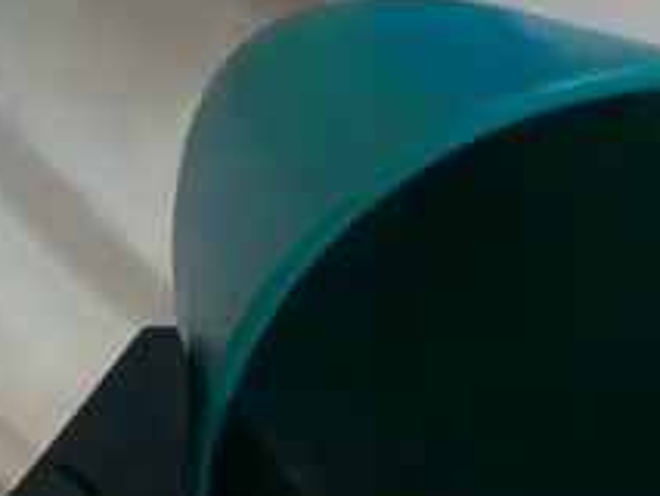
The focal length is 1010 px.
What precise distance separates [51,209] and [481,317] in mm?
184

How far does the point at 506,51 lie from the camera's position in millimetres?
103

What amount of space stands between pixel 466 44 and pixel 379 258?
7.1cm

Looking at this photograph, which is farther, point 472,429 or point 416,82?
point 472,429

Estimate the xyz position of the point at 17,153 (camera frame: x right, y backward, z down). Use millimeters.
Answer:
(-99, -306, -30)

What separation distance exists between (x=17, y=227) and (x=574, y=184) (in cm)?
20.2

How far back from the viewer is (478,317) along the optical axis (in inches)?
6.68

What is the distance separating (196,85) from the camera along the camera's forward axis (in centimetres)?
31.7

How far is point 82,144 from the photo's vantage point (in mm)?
311

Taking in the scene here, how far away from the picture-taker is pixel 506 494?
0.15 m

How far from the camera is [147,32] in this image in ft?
1.01

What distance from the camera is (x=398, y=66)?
4.40 inches

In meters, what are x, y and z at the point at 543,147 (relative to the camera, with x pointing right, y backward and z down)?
(0.032, -0.166, -0.016)

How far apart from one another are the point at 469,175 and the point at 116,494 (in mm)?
117

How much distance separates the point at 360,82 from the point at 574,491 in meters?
0.07

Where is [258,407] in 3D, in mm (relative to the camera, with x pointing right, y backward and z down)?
(-7, -92, 14)

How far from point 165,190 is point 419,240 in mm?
161

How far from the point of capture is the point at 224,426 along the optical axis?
3.60 inches

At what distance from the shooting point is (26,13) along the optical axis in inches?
11.64
